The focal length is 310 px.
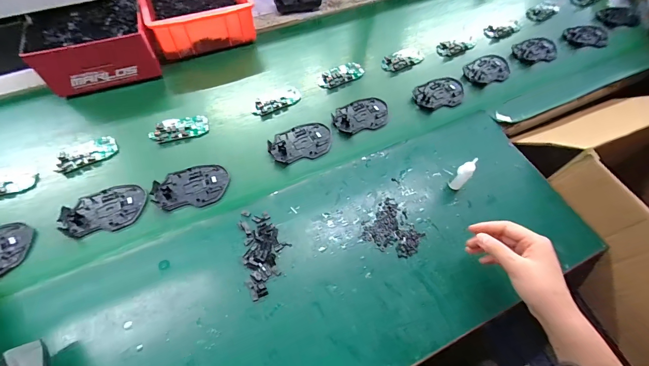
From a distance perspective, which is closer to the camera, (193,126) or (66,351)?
(66,351)

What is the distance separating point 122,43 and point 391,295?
0.63 meters

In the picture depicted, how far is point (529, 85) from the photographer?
0.66 metres

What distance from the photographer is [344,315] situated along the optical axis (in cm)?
41.3

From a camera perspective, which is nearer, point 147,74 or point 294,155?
point 294,155

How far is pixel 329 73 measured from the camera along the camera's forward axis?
626mm

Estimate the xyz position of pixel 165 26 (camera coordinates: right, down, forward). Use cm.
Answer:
(-29.7, -29.3, 57.5)

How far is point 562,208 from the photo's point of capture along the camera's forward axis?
19.95 inches

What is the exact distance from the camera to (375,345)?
0.40 meters

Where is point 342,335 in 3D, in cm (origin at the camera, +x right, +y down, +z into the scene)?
(2.4, 19.9, 40.2)

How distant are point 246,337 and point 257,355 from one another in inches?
1.02

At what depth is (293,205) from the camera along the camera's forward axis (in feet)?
1.59

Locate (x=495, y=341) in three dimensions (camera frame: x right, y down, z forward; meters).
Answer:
(0.238, 0.222, 0.428)

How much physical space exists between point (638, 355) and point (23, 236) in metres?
0.96

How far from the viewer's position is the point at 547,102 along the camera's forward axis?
0.62 m

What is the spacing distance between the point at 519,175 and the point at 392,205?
0.740 ft

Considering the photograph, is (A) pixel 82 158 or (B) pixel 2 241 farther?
(A) pixel 82 158

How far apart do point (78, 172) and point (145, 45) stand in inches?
10.01

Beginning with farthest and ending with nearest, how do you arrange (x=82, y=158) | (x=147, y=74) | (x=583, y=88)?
(x=583, y=88), (x=147, y=74), (x=82, y=158)

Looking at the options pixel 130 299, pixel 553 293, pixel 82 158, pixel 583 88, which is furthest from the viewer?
pixel 583 88

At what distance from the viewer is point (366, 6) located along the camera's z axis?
30.42 inches

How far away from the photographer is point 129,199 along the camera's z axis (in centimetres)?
48.0

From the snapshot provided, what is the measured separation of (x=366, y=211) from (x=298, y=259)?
5.05 inches
